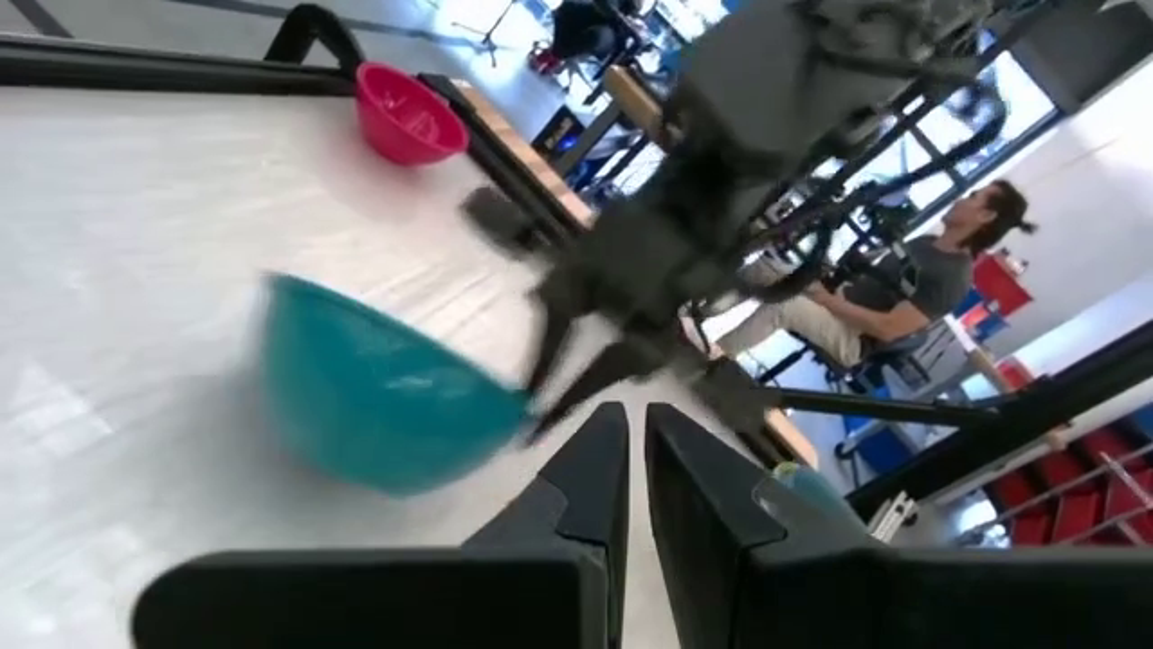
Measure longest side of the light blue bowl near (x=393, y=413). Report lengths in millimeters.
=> 111mm
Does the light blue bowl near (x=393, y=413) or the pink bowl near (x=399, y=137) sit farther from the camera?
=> the pink bowl
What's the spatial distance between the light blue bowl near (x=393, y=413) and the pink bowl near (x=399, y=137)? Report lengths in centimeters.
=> 38.7cm
